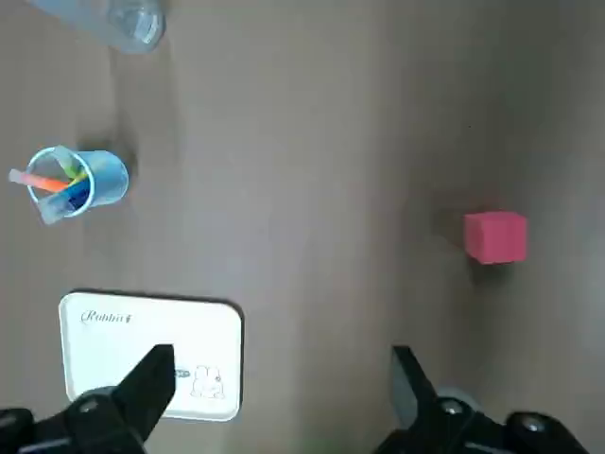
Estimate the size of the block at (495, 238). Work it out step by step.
True size ≈ 7.4 cm
Opposite edges: (495, 212), (495, 263)
Size in the image = 263 − 212 = 51 px
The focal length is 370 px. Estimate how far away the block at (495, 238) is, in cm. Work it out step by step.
Distance = focal length × true size / size in the image = 370 × 7.4 / 51 = 53.7 cm
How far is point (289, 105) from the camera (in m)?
0.528
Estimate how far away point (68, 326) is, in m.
0.616
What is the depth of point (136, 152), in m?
0.551
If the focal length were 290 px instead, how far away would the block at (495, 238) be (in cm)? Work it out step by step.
Distance = focal length × true size / size in the image = 290 × 7.4 / 51 = 42.1 cm
